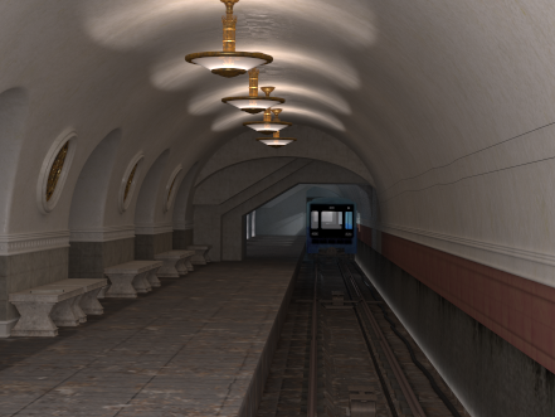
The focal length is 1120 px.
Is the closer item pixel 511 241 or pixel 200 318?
pixel 511 241

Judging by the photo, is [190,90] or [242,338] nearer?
[242,338]

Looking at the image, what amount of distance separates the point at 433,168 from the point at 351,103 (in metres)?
5.08

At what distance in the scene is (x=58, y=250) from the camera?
16.1 meters

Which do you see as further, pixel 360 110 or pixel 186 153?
pixel 186 153

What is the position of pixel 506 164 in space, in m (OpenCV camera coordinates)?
(2.10, -0.41, 10.30)

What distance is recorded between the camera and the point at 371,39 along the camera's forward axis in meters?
12.9

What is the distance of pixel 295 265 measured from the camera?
104ft

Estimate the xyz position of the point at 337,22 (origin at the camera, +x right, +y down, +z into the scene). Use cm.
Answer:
(71, -218, 1300)

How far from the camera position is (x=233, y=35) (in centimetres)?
1260

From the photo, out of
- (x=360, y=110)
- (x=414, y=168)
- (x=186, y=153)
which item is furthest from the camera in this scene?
(x=186, y=153)

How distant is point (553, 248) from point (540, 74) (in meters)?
1.69

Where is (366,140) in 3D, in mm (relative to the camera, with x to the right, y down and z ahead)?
(1999, -1527, 25030)

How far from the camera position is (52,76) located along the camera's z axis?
12.7 m

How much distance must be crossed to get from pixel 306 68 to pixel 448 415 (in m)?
6.69

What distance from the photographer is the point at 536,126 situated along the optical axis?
8.53 m

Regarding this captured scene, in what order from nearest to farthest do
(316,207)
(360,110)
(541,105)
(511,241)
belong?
1. (541,105)
2. (511,241)
3. (360,110)
4. (316,207)

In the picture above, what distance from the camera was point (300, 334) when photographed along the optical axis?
23350 mm

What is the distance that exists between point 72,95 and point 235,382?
5.39 metres

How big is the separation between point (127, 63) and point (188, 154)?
12.4m

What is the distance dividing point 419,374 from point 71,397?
955 cm

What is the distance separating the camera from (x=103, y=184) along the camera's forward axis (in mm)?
19308

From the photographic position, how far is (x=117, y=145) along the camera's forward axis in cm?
1878
